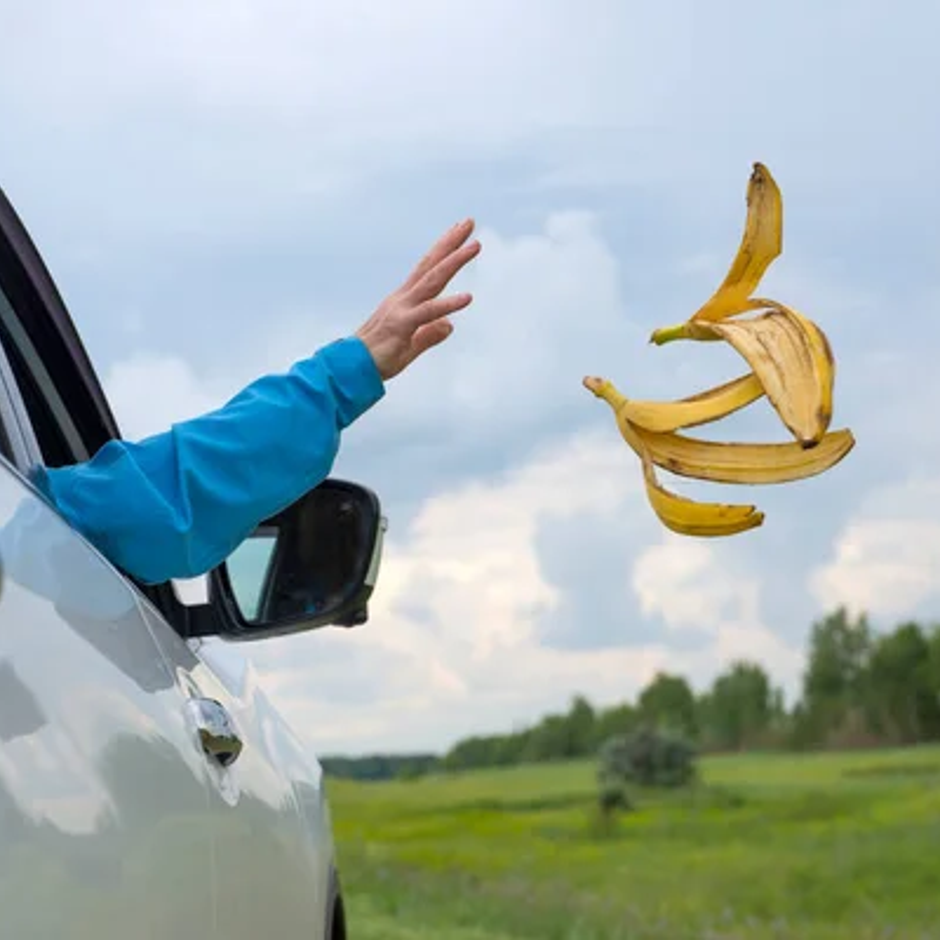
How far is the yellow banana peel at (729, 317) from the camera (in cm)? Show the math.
Opposite edges: (759, 162), (682, 534)
Physical span ≈ 39.7 cm
Apparent span = √((759 - 682)² + (534 - 162)²) = 380 px
Focal length ≈ 1680 px
Depth = focal length · physical span / apparent span = 1680 · 39.7 / 380 = 175.5 cm
